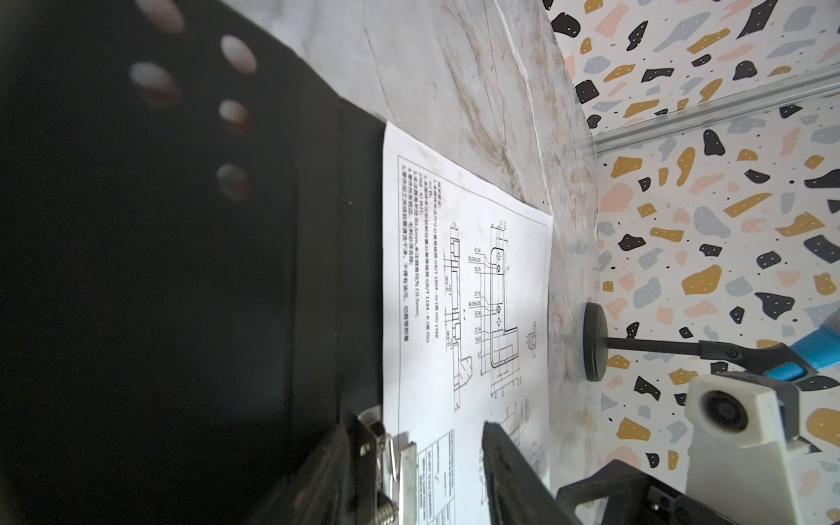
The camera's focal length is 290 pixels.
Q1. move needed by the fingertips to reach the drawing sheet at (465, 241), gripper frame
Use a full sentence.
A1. The hand-frame displacement from the fingertips to the drawing sheet is 0.030 metres to the right, 0.030 metres up and 0.093 metres forward.

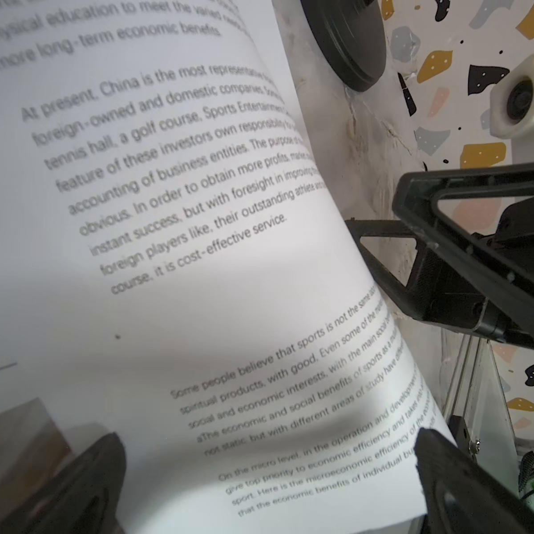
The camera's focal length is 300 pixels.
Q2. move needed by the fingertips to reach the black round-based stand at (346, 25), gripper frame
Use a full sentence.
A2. The hand-frame displacement from the fingertips to the black round-based stand is 0.062 metres to the right, 0.148 metres up and 0.215 metres forward.

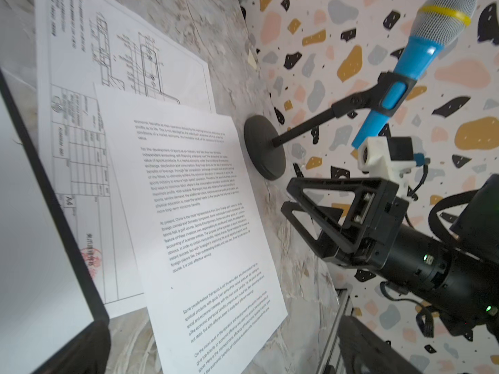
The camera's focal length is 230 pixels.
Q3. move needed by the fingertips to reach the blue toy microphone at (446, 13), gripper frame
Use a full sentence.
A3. The hand-frame displacement from the fingertips to the blue toy microphone at (446, 13) is 0.235 metres to the right, 0.144 metres up and 0.233 metres forward.

